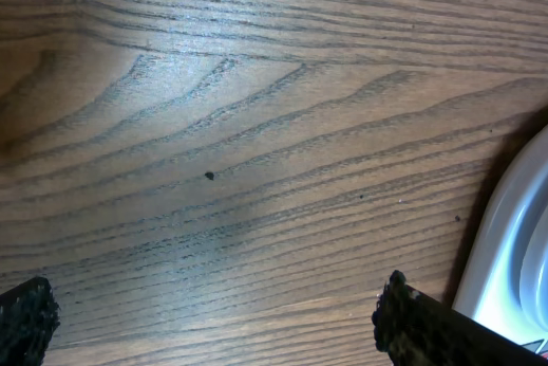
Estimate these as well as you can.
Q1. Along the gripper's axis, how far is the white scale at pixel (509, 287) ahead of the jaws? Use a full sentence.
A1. Along the tool axis, the white scale sits beyond the tool tip by 0.080 m.

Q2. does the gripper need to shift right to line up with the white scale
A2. Yes

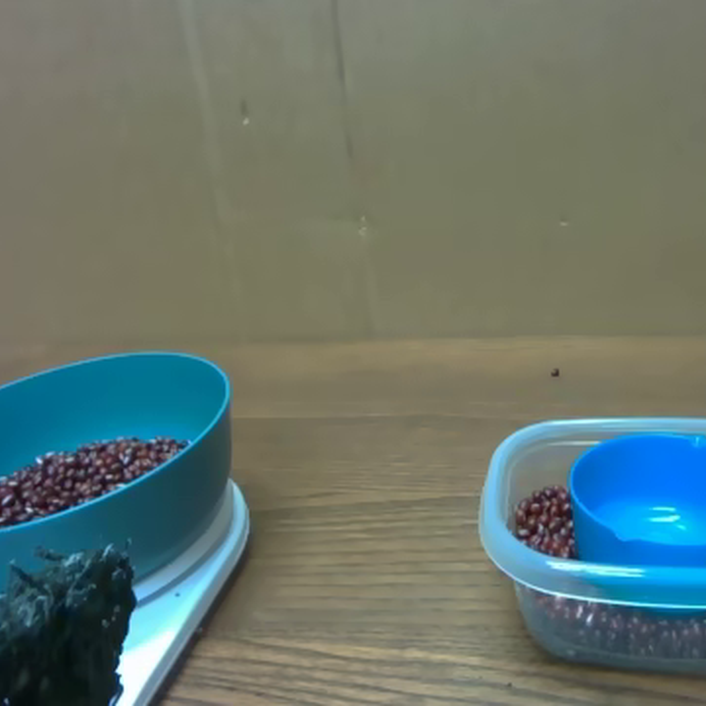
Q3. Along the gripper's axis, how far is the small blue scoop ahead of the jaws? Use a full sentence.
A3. Along the tool axis, the small blue scoop sits beyond the tool tip by 0.185 m.

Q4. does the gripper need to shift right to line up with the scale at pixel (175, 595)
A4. No

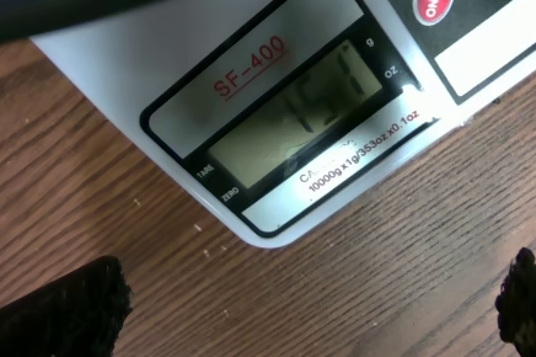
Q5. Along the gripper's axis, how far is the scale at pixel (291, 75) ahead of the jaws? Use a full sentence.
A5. Along the tool axis, the scale sits beyond the tool tip by 0.035 m.

